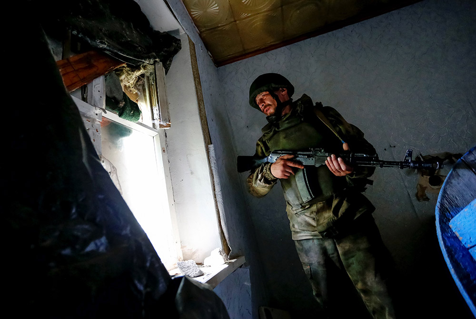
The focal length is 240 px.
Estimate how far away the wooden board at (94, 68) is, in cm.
91.2
